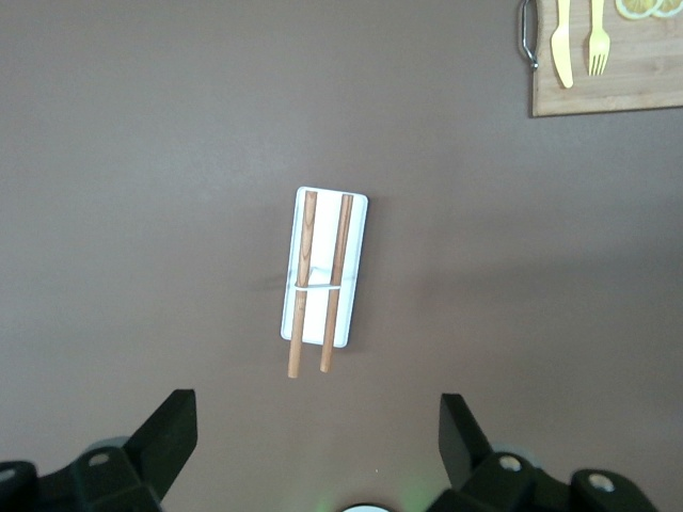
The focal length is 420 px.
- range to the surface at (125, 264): 64.5 cm
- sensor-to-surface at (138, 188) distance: 62.3 cm
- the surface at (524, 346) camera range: 64.3 cm
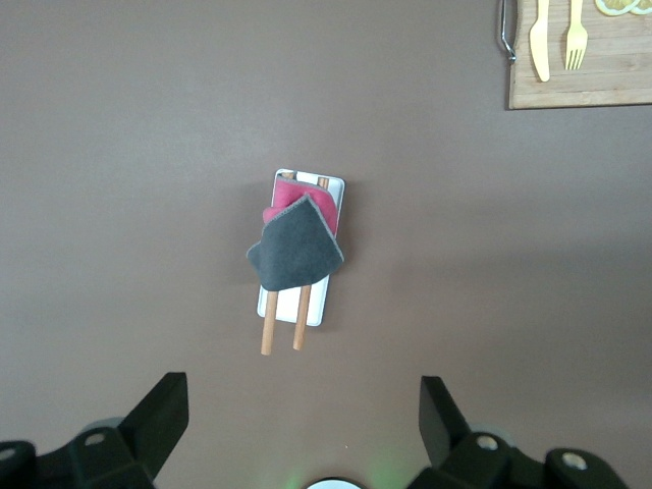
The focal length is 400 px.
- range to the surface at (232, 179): 60.7 cm
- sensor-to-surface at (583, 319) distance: 62.3 cm
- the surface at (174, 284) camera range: 64.5 cm
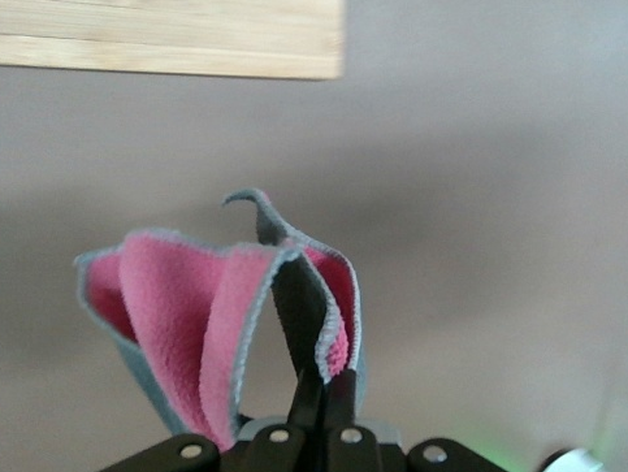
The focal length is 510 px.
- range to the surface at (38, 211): 37.4 cm
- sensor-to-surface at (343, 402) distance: 13.9 cm
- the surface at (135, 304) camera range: 18.2 cm
